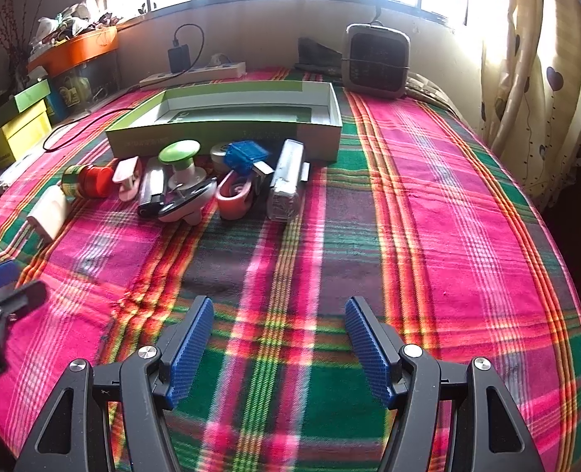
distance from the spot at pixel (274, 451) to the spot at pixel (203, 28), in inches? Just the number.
29.5

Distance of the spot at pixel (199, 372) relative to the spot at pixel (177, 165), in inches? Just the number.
5.8

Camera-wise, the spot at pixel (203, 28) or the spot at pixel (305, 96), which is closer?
spot at pixel (305, 96)

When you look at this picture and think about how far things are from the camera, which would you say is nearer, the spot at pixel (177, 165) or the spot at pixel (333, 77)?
spot at pixel (177, 165)

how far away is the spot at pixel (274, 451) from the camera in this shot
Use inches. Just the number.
3.1

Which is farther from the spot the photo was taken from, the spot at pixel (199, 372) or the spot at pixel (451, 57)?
spot at pixel (451, 57)

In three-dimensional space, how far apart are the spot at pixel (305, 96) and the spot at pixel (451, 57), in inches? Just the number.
19.1

